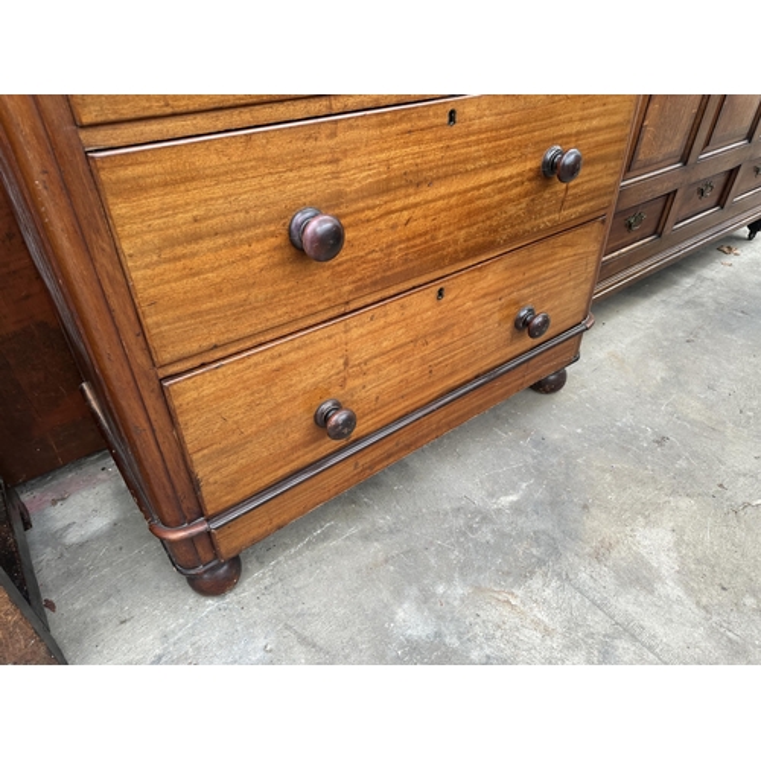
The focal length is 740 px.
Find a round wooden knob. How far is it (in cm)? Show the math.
Position in the image: (317, 235)
Endpoints: (292, 218), (340, 250)
Span in the image = sqrt((340 - 292)^2 + (250 - 218)^2) = 58 px
Actual span: about 7.2 cm
Distance = focal length * actual span / span in the image = 740 * 7.2 / 58 = 91.9 cm
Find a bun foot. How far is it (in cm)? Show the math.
Position in the image: (216, 579)
Endpoints: (192, 589), (242, 566)
Span in the image = sqrt((242 - 192)^2 + (589 - 566)^2) = 55 px
Actual span: about 9.3 cm
Distance = focal length * actual span / span in the image = 740 * 9.3 / 55 = 125.1 cm
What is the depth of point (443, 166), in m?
1.081
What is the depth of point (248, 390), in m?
1.055
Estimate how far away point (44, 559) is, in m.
1.362
